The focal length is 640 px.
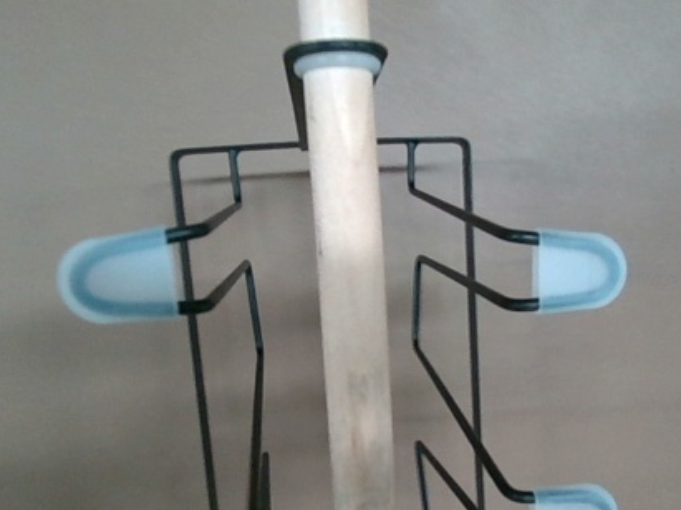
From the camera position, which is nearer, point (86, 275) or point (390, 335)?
point (86, 275)

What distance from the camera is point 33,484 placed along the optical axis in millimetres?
376

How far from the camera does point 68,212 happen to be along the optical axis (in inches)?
14.24

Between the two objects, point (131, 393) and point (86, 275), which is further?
point (131, 393)

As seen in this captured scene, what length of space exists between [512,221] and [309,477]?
191 mm

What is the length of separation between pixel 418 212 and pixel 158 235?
0.741 feet

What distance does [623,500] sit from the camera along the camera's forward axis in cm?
37.5

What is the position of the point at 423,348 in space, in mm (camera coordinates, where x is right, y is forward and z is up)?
(48, 367, -54)

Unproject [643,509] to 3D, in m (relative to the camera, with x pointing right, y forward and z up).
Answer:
(0.192, 0.376, -0.161)

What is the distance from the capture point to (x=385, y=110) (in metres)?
0.354

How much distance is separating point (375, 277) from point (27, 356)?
0.306 m

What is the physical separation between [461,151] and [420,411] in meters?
0.151

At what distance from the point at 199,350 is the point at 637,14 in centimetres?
30.5

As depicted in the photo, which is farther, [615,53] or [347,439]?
[615,53]

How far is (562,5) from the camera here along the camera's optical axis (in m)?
0.348

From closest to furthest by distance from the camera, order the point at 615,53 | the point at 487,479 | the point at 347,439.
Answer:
1. the point at 347,439
2. the point at 615,53
3. the point at 487,479

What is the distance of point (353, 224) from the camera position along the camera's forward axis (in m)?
0.124

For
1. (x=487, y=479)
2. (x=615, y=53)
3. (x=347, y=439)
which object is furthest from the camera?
(x=487, y=479)

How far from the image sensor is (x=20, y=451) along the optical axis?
0.375 meters

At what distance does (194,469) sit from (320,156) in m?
0.300

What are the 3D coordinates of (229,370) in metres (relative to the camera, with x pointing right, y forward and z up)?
(-0.062, 0.369, -0.066)

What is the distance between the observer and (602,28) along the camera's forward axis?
1.144 feet

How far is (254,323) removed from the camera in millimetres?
365
